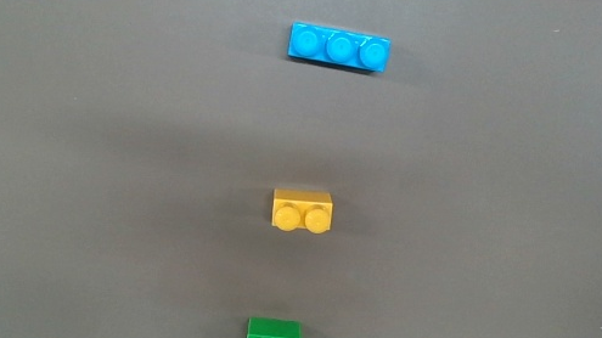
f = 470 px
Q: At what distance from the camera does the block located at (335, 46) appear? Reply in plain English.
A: Looking through the camera, the block located at (335, 46) is about 438 millimetres away.
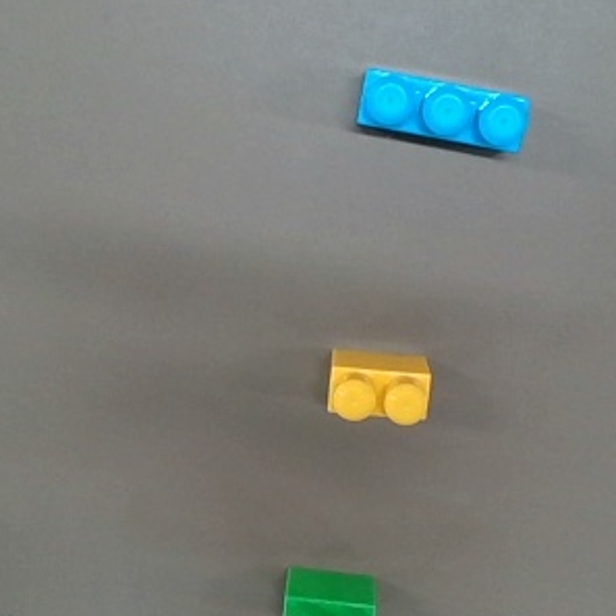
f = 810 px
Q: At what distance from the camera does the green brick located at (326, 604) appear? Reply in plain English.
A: Looking through the camera, the green brick located at (326, 604) is about 549 millimetres away.
